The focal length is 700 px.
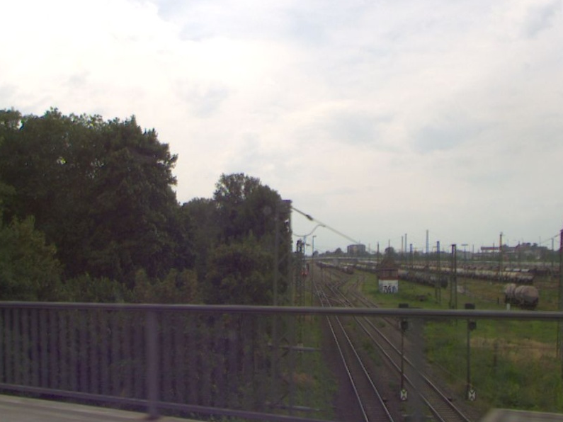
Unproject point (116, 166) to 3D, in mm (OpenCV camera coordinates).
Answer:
(-13498, -3464, 55831)

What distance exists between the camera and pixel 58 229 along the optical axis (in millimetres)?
57778

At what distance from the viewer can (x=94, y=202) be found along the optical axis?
5871cm

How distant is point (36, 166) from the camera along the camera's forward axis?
58011 millimetres

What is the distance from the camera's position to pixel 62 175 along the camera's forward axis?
6118 cm

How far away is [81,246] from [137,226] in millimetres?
4784

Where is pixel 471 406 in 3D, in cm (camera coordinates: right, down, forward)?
(1259, 1268, 4735)

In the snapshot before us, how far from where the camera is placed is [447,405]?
47512 mm

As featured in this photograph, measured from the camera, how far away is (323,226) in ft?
56.1

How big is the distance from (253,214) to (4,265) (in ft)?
126

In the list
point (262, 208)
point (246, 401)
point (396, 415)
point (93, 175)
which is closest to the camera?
point (246, 401)

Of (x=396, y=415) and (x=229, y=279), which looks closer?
(x=229, y=279)

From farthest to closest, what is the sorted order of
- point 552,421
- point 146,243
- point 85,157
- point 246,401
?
point 85,157
point 146,243
point 552,421
point 246,401

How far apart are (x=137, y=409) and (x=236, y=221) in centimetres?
4856

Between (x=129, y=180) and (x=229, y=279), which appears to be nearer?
(x=229, y=279)

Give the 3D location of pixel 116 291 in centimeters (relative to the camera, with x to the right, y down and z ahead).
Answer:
(-1195, 557, 4898)

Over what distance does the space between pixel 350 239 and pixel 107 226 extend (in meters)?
42.6

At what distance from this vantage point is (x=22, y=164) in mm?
61063

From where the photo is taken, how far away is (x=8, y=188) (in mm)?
52118

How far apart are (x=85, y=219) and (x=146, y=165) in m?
7.12

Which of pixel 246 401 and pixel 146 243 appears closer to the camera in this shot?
pixel 246 401

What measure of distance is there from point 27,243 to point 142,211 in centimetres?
1647

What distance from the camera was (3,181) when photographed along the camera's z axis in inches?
2303
